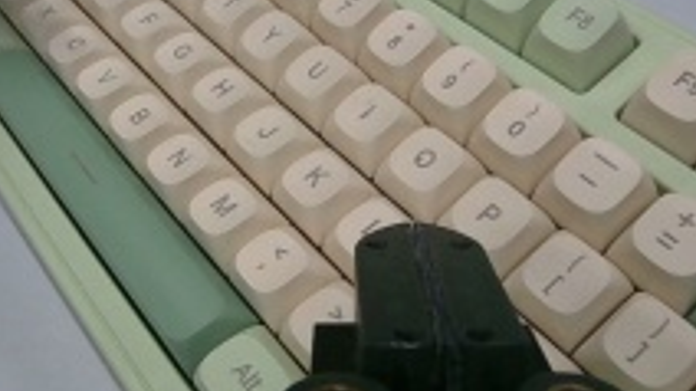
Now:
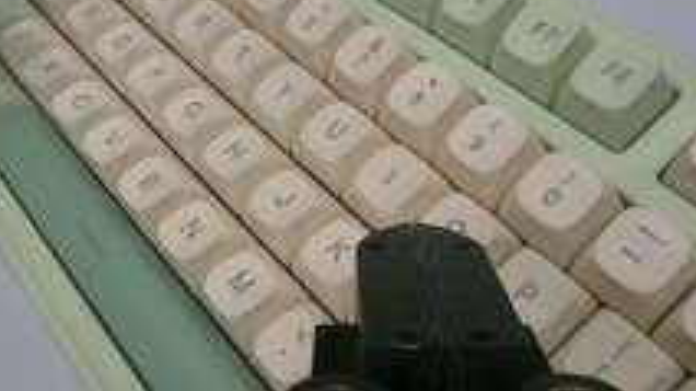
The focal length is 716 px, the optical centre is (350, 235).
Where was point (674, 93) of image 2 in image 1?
[634, 41]
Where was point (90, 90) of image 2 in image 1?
[83, 34]
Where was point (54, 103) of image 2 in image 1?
[49, 47]
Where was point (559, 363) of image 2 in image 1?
[518, 280]
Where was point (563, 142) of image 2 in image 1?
[528, 82]
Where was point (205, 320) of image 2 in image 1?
[188, 242]
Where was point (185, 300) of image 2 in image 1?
[170, 224]
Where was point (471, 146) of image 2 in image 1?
[443, 84]
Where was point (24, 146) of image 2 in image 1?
[19, 84]
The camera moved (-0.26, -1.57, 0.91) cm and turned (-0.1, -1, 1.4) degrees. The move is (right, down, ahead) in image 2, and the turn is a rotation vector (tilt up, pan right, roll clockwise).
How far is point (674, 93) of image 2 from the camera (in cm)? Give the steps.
Match in image 1: (634, 41)
Lens distortion: small
Without the rotation = (634, 41) rotated by (0.1, 1, -1.4) degrees = (644, 31)
Disparity in y = 31 - 93 = -62 px
Pixels from centre = 31 - 235 = -204 px
Depth = (focal length · move down - pixels from centre · move ahead) / disparity = (716 · (-1.57) - (-204) · 0.91) / (-62) = (-1124.12 - (-185.64)) / (-62) = -938.48 / (-62) = 15.1 cm
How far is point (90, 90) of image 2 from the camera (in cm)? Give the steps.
Match in image 1: (83, 34)
Lens distortion: small
Without the rotation = (83, 34) rotated by (0.1, 1, -1.4) degrees = (92, 40)
Disparity in y = 40 - 90 = -50 px
Pixels from centre = 40 - 235 = -195 px
Depth = (focal length · move down - pixels from centre · move ahead) / disparity = (716 · (-1.57) - (-195) · 0.91) / (-50) = (-1124.12 - (-177.45)) / (-50) = -946.67 / (-50) = 18.9 cm
